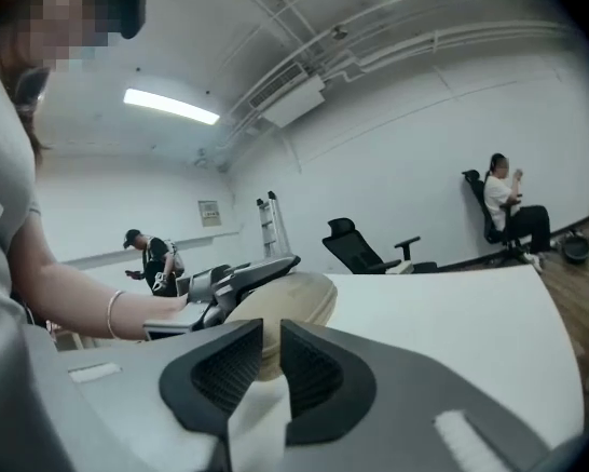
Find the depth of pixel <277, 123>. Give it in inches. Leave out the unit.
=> 90.6
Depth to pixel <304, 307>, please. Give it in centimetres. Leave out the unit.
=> 14.1
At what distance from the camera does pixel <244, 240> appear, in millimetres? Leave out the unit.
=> 3379
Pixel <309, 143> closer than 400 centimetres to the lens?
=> yes
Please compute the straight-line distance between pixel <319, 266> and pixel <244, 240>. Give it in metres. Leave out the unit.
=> 1.725
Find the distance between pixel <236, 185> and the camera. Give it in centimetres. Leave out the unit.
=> 334.5
